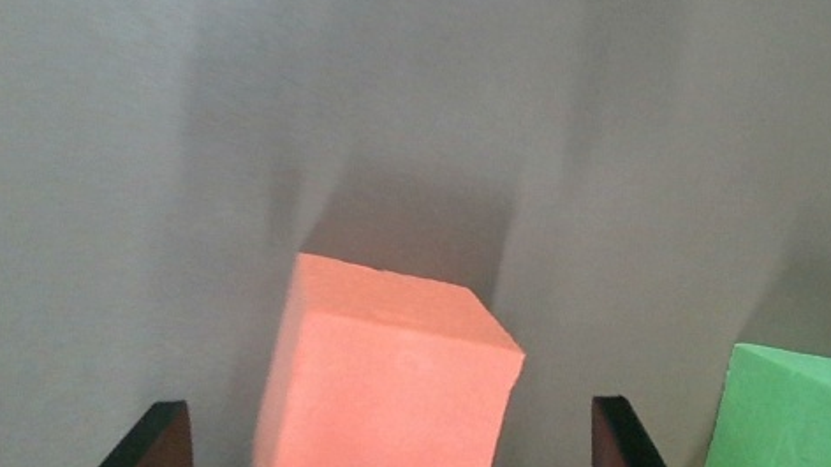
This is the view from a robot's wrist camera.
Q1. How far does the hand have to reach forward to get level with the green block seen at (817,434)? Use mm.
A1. 49 millimetres

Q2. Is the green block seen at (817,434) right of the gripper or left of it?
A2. right

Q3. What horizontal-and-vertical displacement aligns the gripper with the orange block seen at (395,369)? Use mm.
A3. right: 1 millimetre, up: 7 millimetres

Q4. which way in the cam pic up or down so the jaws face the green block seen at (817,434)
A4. down

